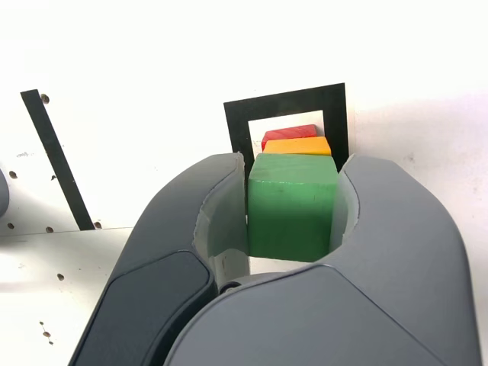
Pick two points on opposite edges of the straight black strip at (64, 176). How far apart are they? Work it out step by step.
Physical size ≈ 14.8 cm
Endpoints: (28, 91), (87, 229)
Apparent size = sqrt((87 - 28)^2 + (229 - 91)^2) = 150 px
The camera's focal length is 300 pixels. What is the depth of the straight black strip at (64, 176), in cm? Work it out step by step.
Distance = focal length * physical size / apparent size = 300 * 14.8 / 150 = 29.6 cm
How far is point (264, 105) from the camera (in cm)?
24.5
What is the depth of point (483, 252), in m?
0.260
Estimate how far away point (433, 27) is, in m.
0.205
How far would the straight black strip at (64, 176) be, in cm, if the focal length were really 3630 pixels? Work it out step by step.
Distance = focal length * physical size / apparent size = 3630 * 14.8 / 150 = 358.2 cm
